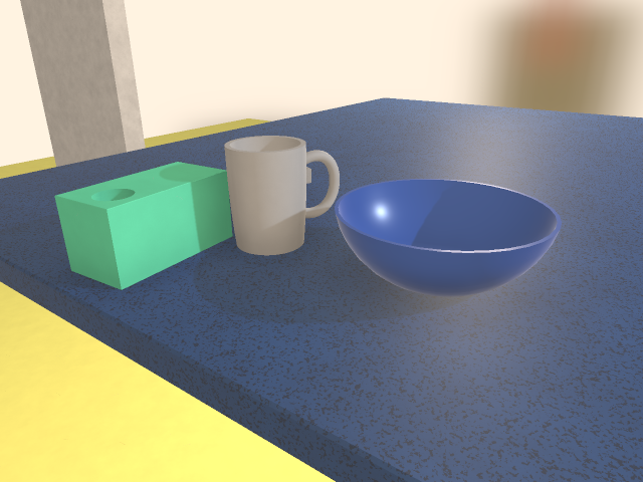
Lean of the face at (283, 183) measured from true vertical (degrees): 1
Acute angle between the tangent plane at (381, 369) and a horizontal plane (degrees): 0
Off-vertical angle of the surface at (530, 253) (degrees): 16
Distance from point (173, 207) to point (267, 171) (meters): 0.084
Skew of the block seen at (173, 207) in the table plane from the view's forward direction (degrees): 32
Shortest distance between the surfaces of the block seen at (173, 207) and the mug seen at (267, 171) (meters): 0.005
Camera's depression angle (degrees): 23
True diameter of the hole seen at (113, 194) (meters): 0.032
